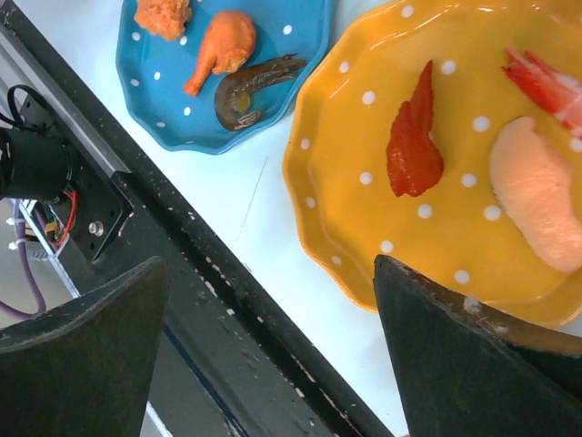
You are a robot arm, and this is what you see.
Q: So how far away from us is the surface at (446, 116) in this picture? A rough figure will do.
A: About 23 centimeters
Q: Is the surface at (243, 195) or the surface at (297, 97) the nearer one?
A: The surface at (297, 97)
Q: Judging by depth only, is the surface at (321, 118) nearer to the viewer than the surface at (11, 331)? Return a boolean.
A: False
Q: From where this photo was taken, how far away is the surface at (364, 228)? A rough figure will do.
A: About 25 centimeters
Q: distance from the surface at (297, 97) to the surface at (364, 228)? A rough figure will do.
A: About 9 centimeters
Q: Distance of the surface at (11, 331) relative to the surface at (175, 412)? A rough figure will do.
A: About 28 centimeters
